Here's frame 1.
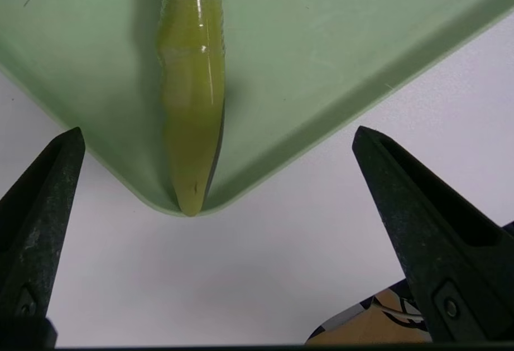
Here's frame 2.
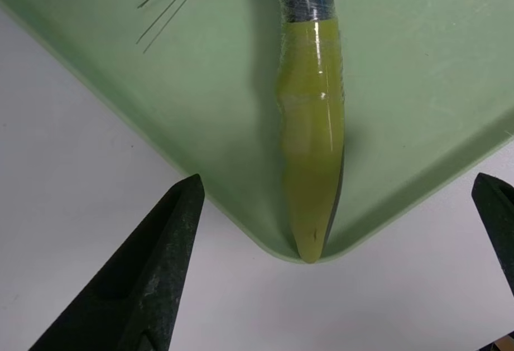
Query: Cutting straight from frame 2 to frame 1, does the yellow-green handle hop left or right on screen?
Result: Left
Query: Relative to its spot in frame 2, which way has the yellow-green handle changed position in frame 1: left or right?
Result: Left
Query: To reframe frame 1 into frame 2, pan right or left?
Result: Left
